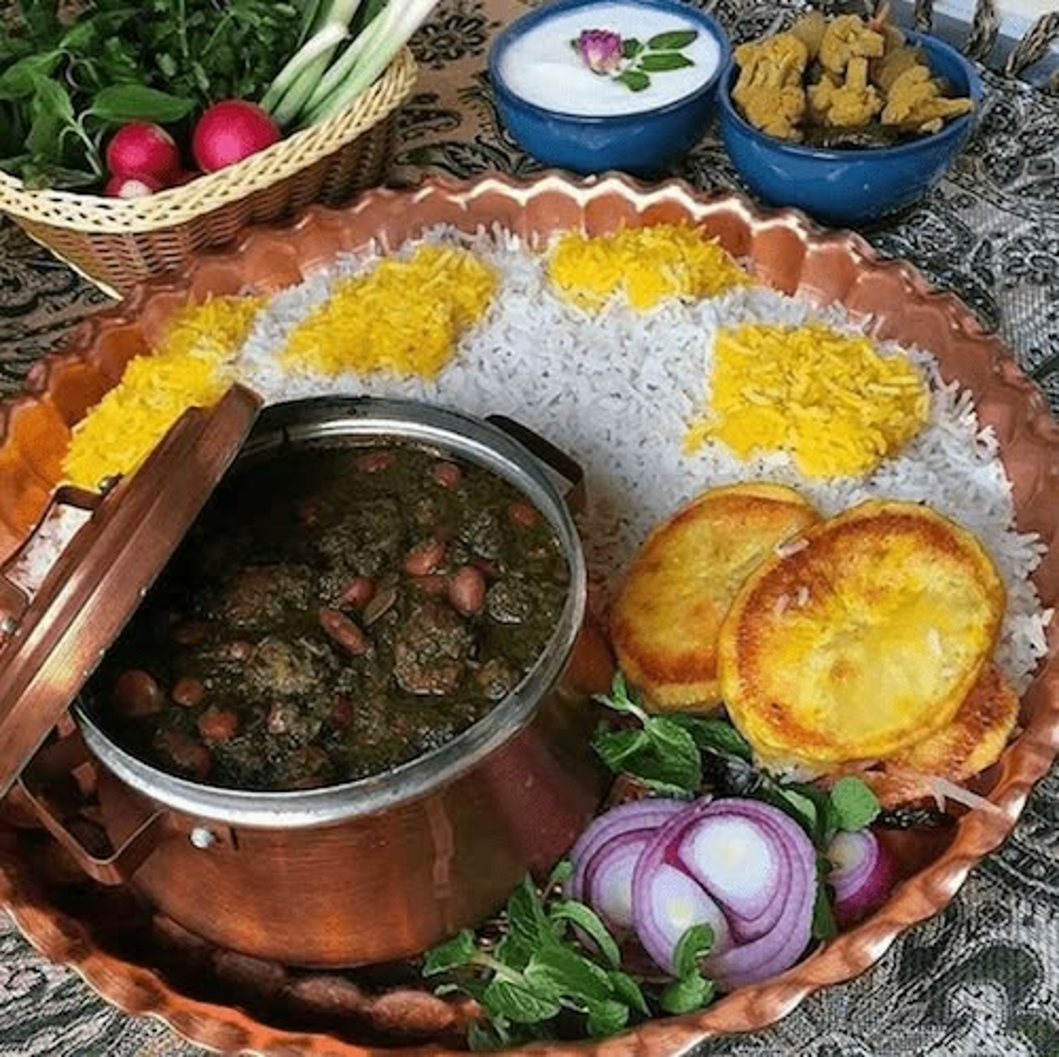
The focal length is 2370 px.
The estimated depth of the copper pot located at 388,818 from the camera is 0.603 metres.
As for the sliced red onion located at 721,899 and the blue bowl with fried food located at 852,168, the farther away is the blue bowl with fried food.
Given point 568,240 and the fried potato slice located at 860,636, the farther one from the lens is point 568,240.
